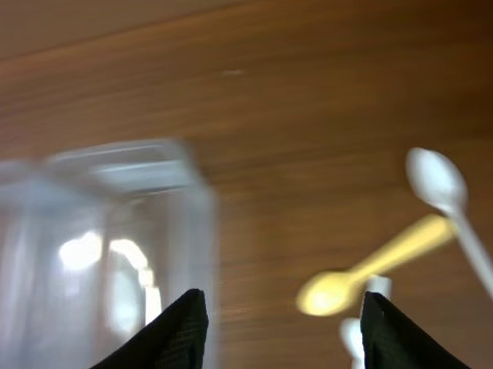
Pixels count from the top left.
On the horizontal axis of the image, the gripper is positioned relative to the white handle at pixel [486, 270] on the left.
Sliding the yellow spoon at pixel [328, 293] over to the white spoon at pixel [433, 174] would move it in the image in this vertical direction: up.
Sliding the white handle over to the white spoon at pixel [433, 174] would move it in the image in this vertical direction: up.
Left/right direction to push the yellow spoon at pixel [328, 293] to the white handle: right.
